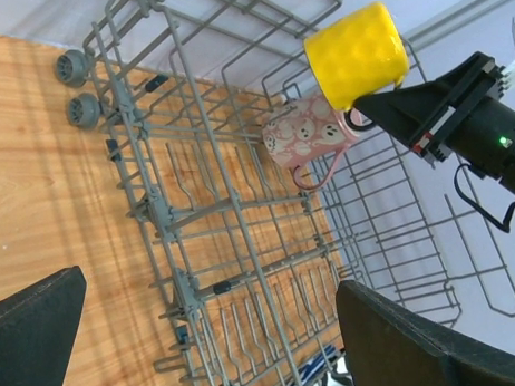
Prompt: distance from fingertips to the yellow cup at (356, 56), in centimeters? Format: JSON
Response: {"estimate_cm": 37.3}

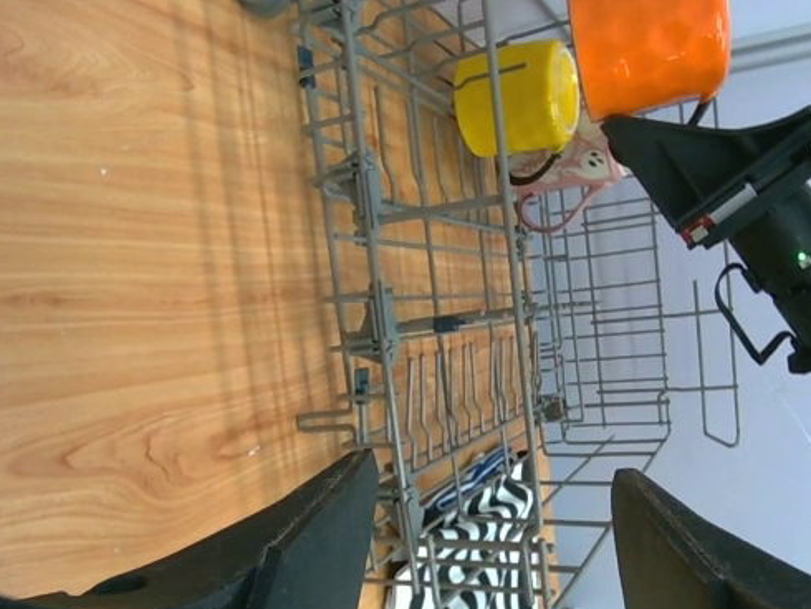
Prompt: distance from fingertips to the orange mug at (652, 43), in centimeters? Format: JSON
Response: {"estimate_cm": 31.2}

